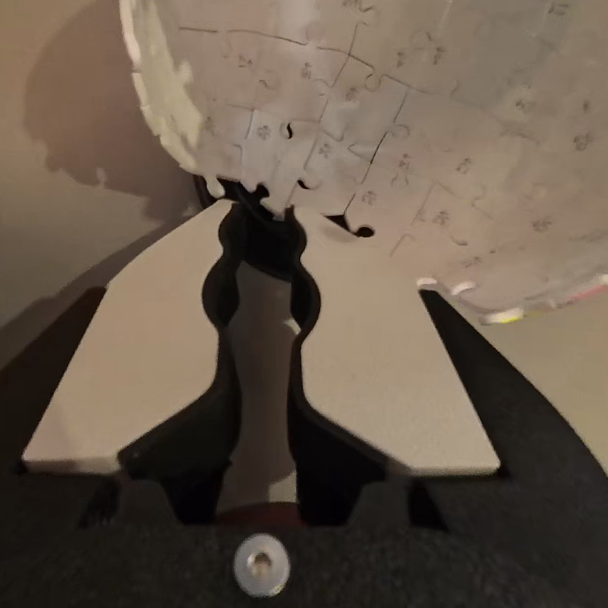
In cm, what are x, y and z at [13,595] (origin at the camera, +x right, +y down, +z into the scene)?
(-3.0, 2.9, 4.8)

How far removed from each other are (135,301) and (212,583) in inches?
2.06

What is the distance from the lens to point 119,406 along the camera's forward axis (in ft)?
0.229

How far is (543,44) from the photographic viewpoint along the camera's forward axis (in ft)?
0.353

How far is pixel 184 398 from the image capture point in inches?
2.82

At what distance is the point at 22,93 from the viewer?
135mm

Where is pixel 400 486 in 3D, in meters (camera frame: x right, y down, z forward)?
(0.012, 0.023, 0.066)

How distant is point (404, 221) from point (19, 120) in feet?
0.418

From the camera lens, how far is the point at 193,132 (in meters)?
0.109

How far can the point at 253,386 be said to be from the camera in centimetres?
15.1

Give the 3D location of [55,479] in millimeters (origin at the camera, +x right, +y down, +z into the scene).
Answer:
(-33, 23, 61)

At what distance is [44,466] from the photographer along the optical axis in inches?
2.45

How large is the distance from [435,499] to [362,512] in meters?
0.010

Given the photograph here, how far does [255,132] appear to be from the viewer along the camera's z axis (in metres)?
0.128

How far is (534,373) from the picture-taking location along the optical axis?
18.1 cm

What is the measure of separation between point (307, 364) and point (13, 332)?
101 millimetres
